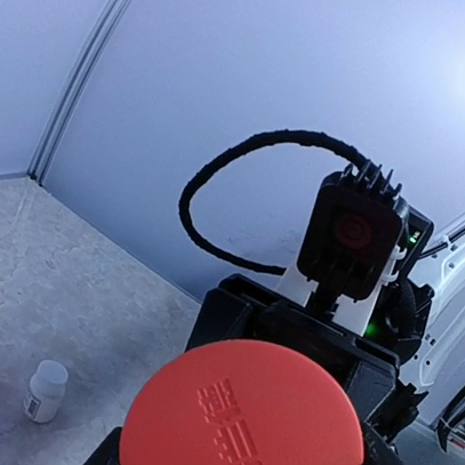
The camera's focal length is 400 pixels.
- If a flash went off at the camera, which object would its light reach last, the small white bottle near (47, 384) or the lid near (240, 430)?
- The small white bottle
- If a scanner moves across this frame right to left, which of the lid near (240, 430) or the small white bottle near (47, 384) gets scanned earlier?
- The lid
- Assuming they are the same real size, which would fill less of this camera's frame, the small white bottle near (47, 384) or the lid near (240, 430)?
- The small white bottle
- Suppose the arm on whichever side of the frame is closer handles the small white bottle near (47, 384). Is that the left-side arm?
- Yes
